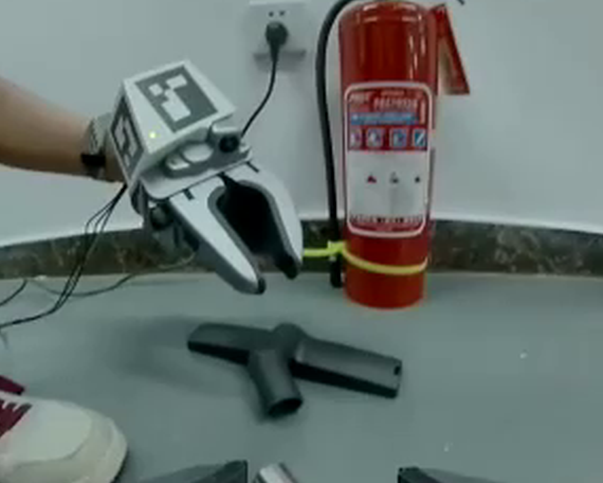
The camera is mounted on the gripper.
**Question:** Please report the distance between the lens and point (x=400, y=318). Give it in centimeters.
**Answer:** 42.7 centimeters

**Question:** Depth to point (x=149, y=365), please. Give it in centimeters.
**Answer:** 36.0 centimeters

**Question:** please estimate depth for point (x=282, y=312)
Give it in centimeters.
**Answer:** 46.3 centimeters

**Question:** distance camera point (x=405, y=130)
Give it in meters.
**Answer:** 0.389 meters

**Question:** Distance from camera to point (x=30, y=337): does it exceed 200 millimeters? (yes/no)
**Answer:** yes

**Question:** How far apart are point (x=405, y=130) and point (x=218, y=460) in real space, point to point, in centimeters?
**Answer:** 41.5 centimeters

